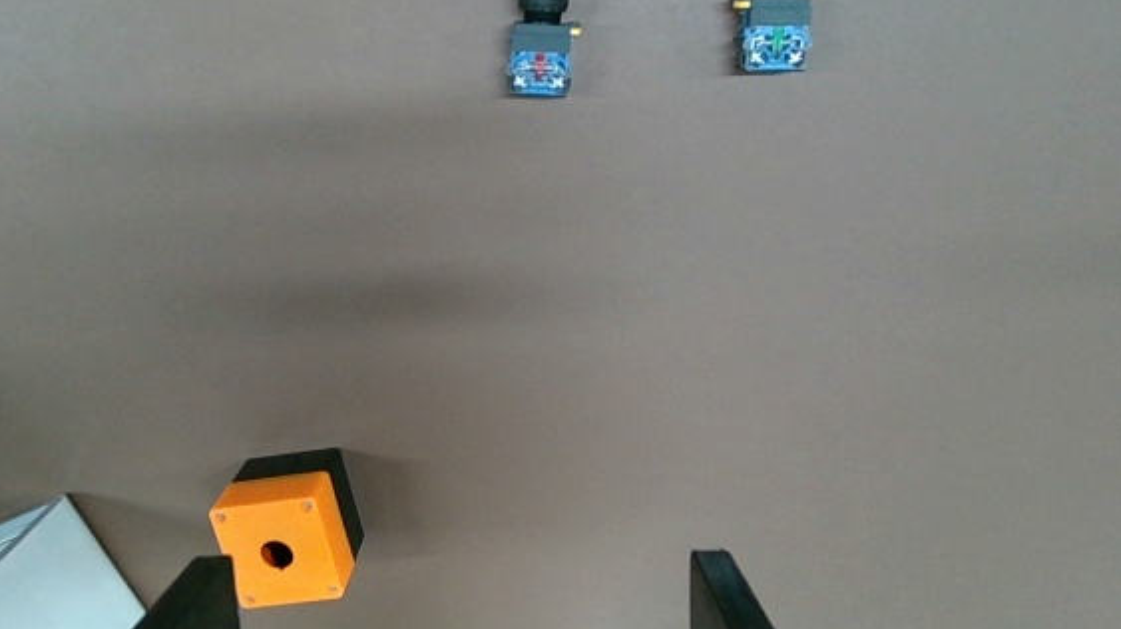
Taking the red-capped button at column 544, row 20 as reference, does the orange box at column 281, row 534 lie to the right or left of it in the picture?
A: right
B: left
B: left

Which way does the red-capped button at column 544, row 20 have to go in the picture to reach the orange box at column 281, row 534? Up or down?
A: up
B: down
B: down

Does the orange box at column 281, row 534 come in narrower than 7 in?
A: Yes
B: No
A: Yes

